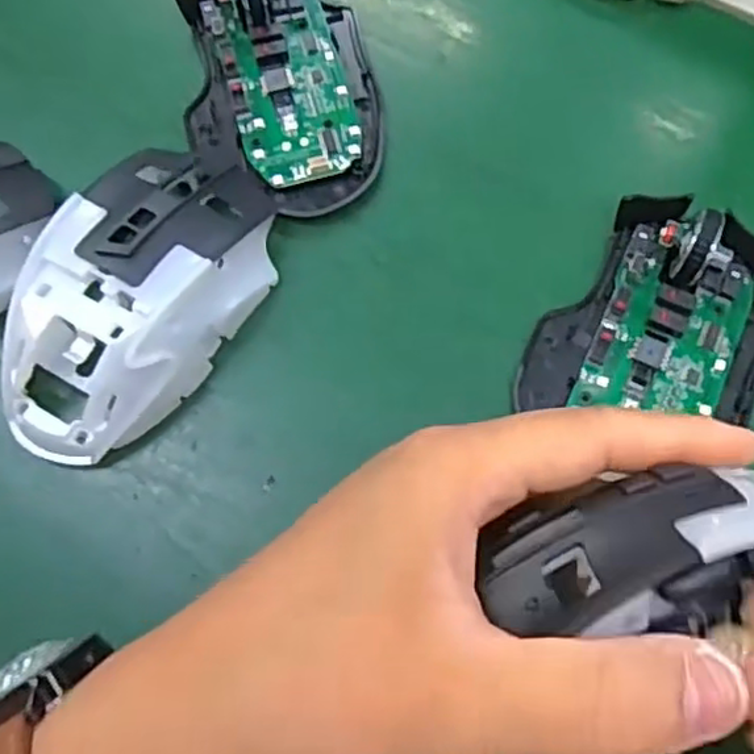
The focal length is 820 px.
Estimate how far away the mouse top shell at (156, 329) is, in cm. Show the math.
Opposite edges: (239, 168), (27, 452)
Physical size ≈ 11.8 cm
Size in the image = √((239 − 27)² + (452 − 168)²) = 354 px
Distance = focal length × physical size ÷ size in the image = 820 × 11.8 ÷ 354 = 27.3 cm
